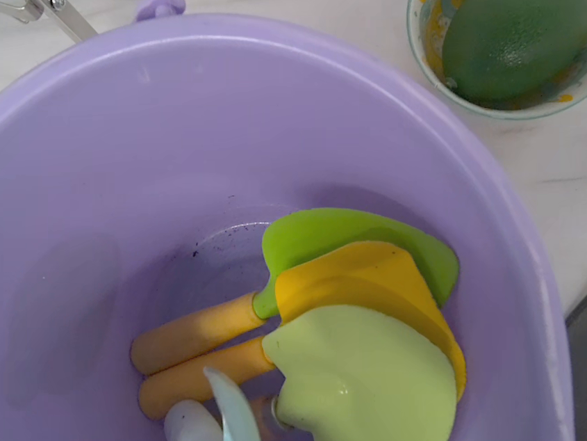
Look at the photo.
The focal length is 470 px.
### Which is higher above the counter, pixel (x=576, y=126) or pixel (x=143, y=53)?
pixel (x=143, y=53)

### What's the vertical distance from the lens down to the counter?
31.1 centimeters

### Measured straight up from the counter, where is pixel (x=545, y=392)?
18.0 centimeters

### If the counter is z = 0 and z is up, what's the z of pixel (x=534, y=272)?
18.1 centimeters

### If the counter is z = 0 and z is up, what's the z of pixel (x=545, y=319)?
18.1 centimeters

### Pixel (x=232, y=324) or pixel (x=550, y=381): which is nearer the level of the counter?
pixel (x=232, y=324)

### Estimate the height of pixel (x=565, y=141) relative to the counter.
0.0 centimeters

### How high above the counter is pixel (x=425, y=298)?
14.6 centimeters

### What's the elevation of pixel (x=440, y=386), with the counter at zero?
14.3 centimeters

